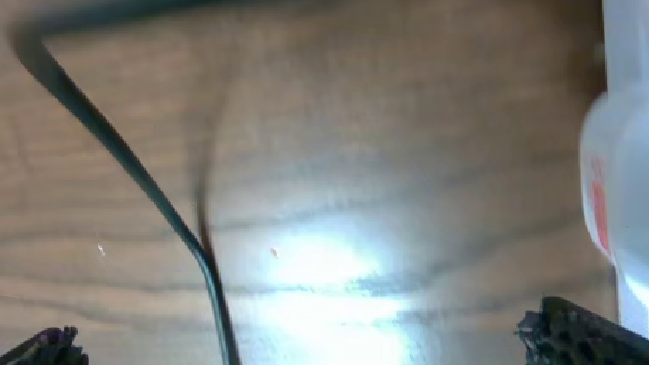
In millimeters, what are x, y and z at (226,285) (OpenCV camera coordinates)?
(-42, 44, 193)

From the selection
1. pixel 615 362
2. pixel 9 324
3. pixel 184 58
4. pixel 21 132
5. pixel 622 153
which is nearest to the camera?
pixel 615 362

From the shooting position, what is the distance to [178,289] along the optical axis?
0.654ft

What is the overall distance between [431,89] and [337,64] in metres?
0.03

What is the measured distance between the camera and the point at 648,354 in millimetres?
68

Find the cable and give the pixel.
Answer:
(170, 214)

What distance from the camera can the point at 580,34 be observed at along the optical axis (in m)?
0.14

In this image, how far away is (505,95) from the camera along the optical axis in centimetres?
15.1

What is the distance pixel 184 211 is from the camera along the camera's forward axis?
18.7cm

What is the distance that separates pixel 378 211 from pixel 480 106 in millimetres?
50

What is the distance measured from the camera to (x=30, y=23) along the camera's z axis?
6.91 inches

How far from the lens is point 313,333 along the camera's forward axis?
0.629ft

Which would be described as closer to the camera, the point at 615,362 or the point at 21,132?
the point at 615,362

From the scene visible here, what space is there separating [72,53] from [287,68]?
0.295 feet

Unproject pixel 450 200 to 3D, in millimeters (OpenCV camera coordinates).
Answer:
(43, 6, 164)

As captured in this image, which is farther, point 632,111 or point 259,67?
point 259,67

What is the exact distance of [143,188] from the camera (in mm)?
188

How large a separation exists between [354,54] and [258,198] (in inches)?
2.57
